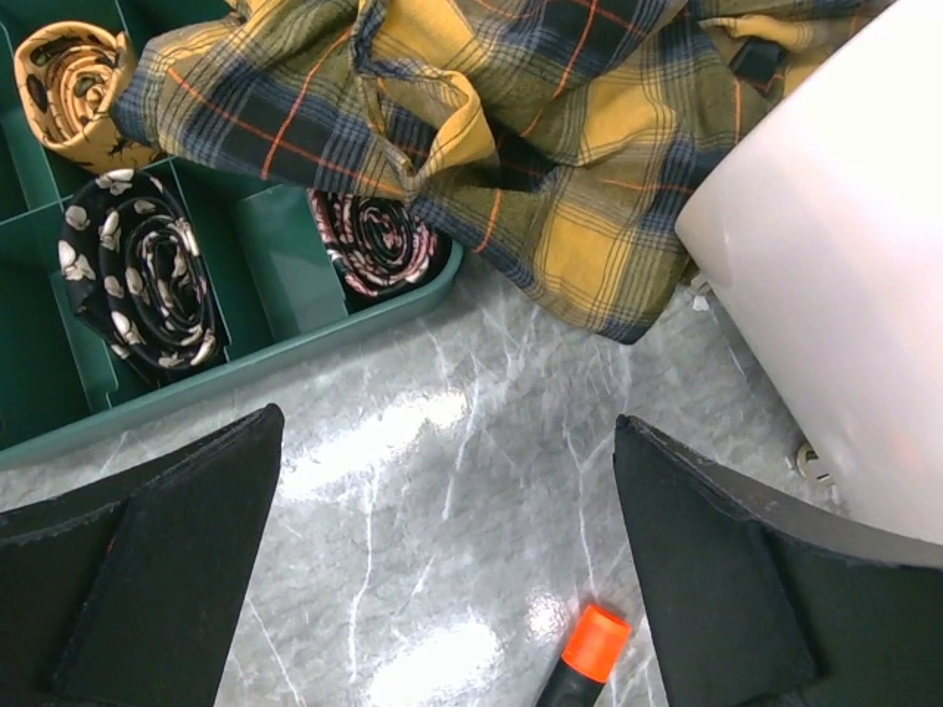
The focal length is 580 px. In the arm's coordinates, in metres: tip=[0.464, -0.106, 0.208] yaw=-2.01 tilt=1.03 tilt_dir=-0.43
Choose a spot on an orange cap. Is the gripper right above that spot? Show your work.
Orange cap: pixel (594, 648)
Spot straight below the gripper: (469, 437)
Gap right in the picture ~ 0.068 m
Gap up in the picture ~ -0.113 m
Picture right, in the arm's axes = (cos(yaw), sin(yaw)) = (cos(-2.01), sin(-2.01)) = (-0.425, -0.905)
Picture up, in the arm's axes = (-sin(yaw), cos(yaw)) = (0.905, -0.425)
Move = gap right * picture right + gap up * picture up = 0.068 * (-0.425, -0.905) + (-0.113) * (0.905, -0.425) = (-0.131, -0.014) m
Goal = tip + move = (0.464, -0.106) + (-0.131, -0.014) = (0.333, -0.120) m
Distance to move = sqrt((-0.131)**2 + (-0.014)**2) = 0.132 m
Lined up (within 0.02 m)? 0.132 >= 0.02, so no
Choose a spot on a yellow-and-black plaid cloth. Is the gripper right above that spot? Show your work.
Yellow-and-black plaid cloth: pixel (548, 131)
Spot straight below the gripper: (469, 437)
Gap right in the picture ~ 0.040 m
Gap up in the picture ~ 0.145 m
Picture right, in the arm's axes = (cos(yaw), sin(yaw)) = (cos(-2.01), sin(-2.01)) = (-0.425, -0.905)
Picture up, in the arm's axes = (-sin(yaw), cos(yaw)) = (0.905, -0.425)
Move = gap right * picture right + gap up * picture up = 0.040 * (-0.425, -0.905) + 0.145 * (0.905, -0.425) = (0.114, -0.098) m
Goal = tip + move = (0.464, -0.106) + (0.114, -0.098) = (0.578, -0.204) m
Distance to move = sqrt(0.114**2 + (-0.098)**2) = 0.150 m
Lined up (within 0.02 m)? 0.150 >= 0.02, so no
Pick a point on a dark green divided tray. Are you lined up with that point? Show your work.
Dark green divided tray: pixel (69, 396)
Spot straight below the gripper: (469, 437)
Gap right in the picture ~ -0.230 m
Gap up in the picture ~ 0.020 m
Picture right, in the arm's axes = (cos(yaw), sin(yaw)) = (cos(-2.01), sin(-2.01)) = (-0.425, -0.905)
Picture up, in the arm's axes = (-sin(yaw), cos(yaw)) = (0.905, -0.425)
Move = gap right * picture right + gap up * picture up = -0.230 * (-0.425, -0.905) + 0.020 * (0.905, -0.425) = (0.116, 0.200) m
Goal = tip + move = (0.464, -0.106) + (0.116, 0.200) = (0.580, 0.094) m
Distance to move = sqrt(0.116**2 + 0.200**2) = 0.231 m
Lined up (within 0.02 m)? 0.231 >= 0.02, so no
